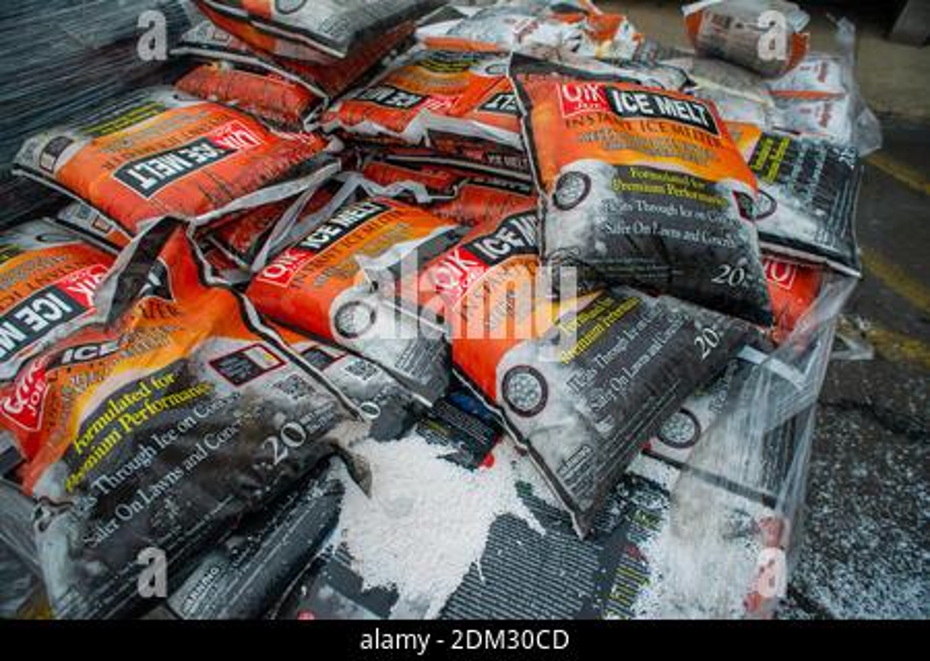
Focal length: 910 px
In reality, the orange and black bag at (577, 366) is 29.0 centimeters wide.
